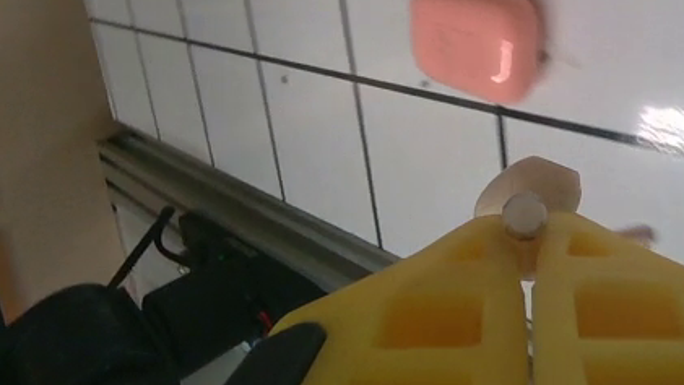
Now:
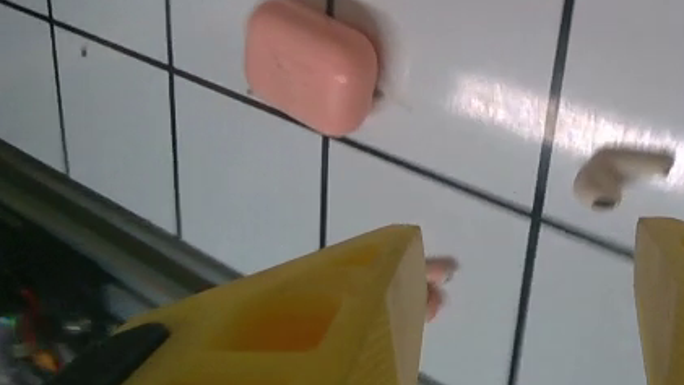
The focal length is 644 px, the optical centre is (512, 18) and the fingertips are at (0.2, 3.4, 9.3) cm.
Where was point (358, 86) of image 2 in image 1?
[521, 49]
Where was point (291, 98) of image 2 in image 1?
[459, 74]
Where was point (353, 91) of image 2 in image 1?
[516, 54]
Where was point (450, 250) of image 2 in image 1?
[643, 220]
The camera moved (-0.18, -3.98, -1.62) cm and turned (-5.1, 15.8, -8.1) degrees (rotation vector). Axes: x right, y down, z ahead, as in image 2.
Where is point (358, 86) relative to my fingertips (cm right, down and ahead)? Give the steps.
Match in image 1: (521, 49)
Lens distortion: small
Without the rotation = (521, 49) rotated by (5.1, -15.8, 8.1) degrees = (339, -20)
Shift in y = -20 - 86 = -106 px
Pixels from centre = -20 - 18 = -38 px
Depth = (focal length × move down - pixels from centre × move ahead) / shift = (644 × (-3.98) - (-38) × (-1.62)) / (-106) = (-2563.12 - 61.56) / (-106) = -2624.68 / (-106) = 24.8 cm
Right of the camera = (x - centre x) × depth / focal length = (358 - 512) × 24.8 / 644 = -5.9 cm
Down from the camera = (y - centre y) × depth / focal length = (86 - 18) × 24.8 / 644 = 2.6 cm
From the fingertips = (right, down, depth) - fingertips = (-5.9, 2.6, 24.8) - (0.2, 3.4, 9.3) = (-6.1, -0.8, 15.5) cm
Would the fingertips close on that exact spot? no
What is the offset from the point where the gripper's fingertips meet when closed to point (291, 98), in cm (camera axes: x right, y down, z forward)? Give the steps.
Match in image 1: (459, 74)
Lens distortion: small
Without the rotation = (459, 74) rotated by (5.1, -15.8, 8.1) degrees = (268, -4)
Shift in y = -4 - 98 = -102 px
Pixels from centre = -4 - 18 = -22 px
Depth = (focal length × move down - pixels from centre × move ahead) / shift = (644 × (-3.98) - (-22) × (-1.62)) / (-102) = (-2563.12 - 35.64) / (-102) = -2598.76 / (-102) = 25.5 cm
Right of the camera = (x - centre x) × depth / focal length = (291 - 512) × 25.5 / 644 = -8.8 cm
Down from the camera = (y - centre y) × depth / focal length = (98 - 18) × 25.5 / 644 = 3.2 cm
From the fingertips = (right, down, depth) - fingertips = (-8.8, 3.2, 25.5) - (0.2, 3.4, 9.3) = (-9.0, -0.2, 16.2) cm
Would the fingertips close on that exact spot? no
